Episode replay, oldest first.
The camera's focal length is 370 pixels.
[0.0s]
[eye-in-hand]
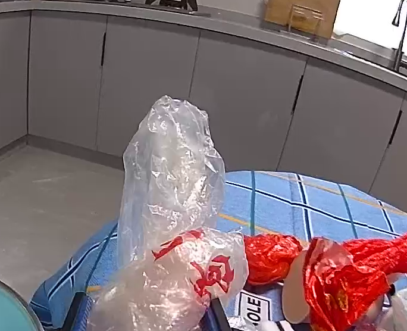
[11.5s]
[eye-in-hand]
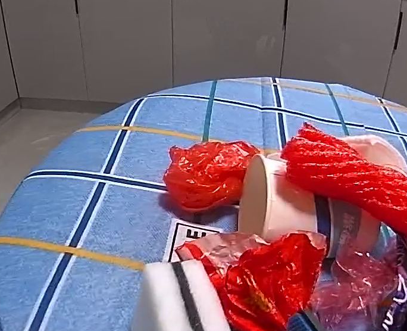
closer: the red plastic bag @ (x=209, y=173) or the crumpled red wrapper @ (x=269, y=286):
crumpled red wrapper
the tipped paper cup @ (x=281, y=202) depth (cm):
20
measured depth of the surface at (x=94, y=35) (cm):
145
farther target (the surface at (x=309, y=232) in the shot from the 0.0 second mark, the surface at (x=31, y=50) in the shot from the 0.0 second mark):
surface at (x=31, y=50) in the shot from the 0.0 second mark
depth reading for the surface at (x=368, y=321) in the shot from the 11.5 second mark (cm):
18
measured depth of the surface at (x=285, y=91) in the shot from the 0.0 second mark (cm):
143
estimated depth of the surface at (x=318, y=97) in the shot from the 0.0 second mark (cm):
141
